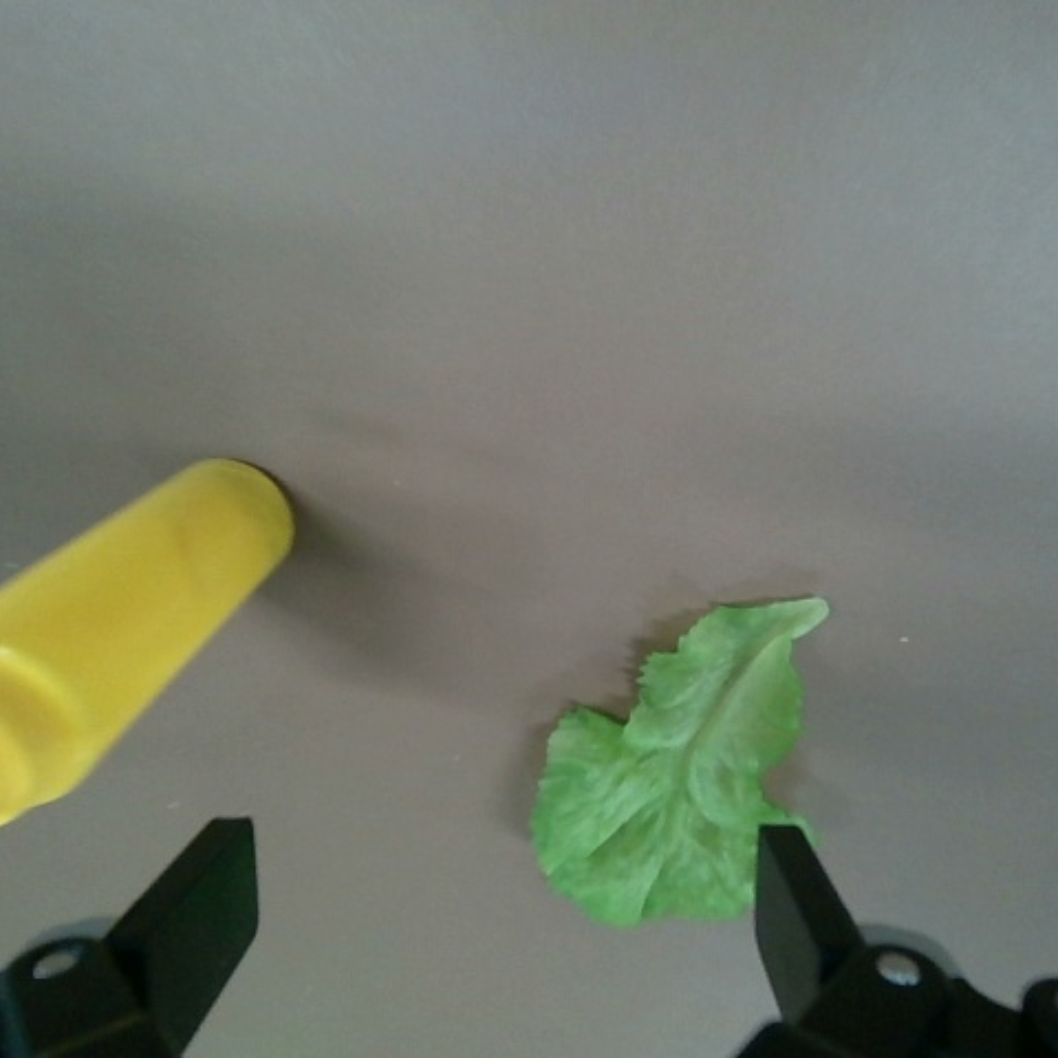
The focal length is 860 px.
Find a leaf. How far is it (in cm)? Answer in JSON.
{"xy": [649, 805], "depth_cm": 34.3}
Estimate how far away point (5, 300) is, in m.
0.292
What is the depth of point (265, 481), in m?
0.306
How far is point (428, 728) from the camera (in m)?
0.348
